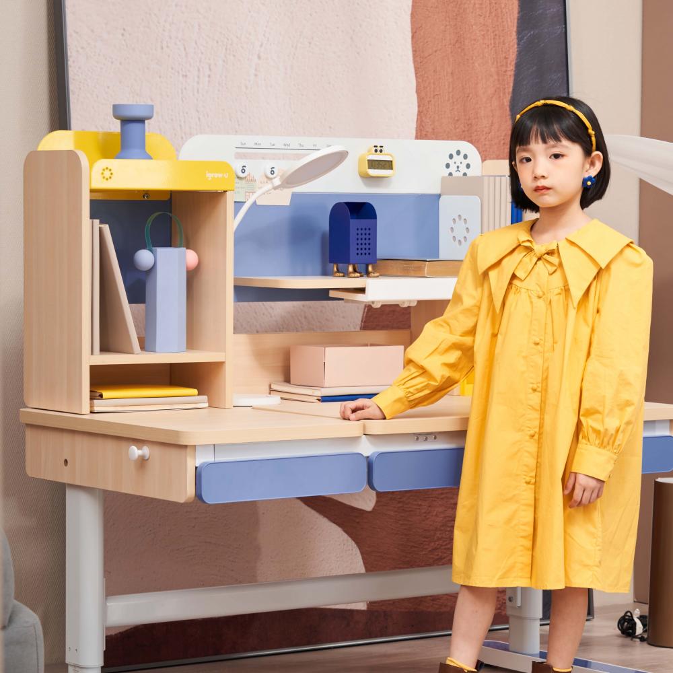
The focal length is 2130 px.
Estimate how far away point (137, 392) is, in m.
3.984
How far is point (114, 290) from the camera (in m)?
3.923
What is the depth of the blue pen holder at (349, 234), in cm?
455.4
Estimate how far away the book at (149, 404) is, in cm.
390.9
